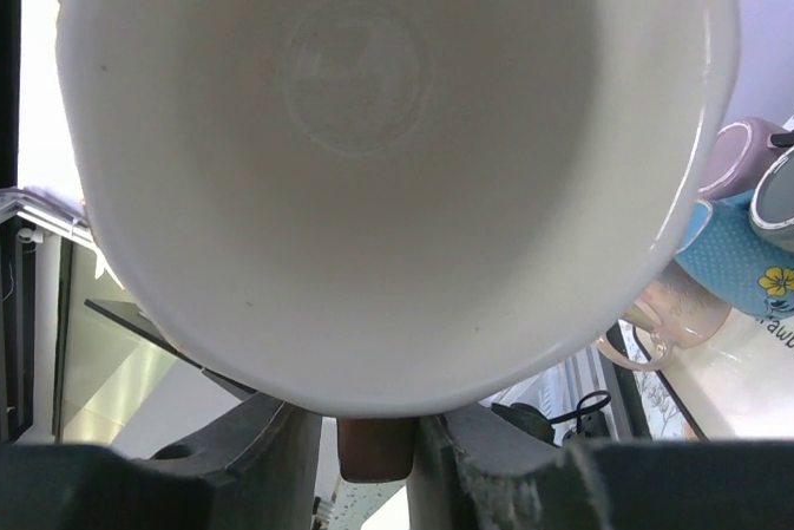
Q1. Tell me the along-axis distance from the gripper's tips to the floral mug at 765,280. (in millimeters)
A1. ~182 mm.

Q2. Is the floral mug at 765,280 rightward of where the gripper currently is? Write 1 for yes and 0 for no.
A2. 1

